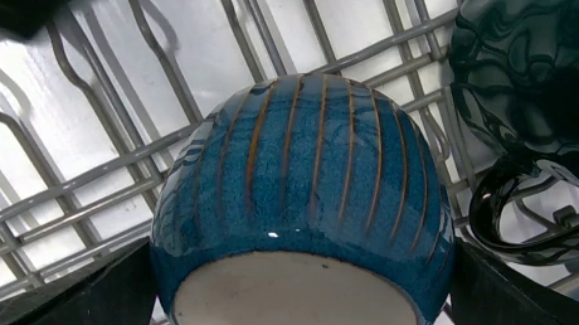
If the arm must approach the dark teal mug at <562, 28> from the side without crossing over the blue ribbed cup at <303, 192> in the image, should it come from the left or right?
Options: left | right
right
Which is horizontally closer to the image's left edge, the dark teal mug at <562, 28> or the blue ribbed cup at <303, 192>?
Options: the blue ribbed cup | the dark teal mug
the blue ribbed cup
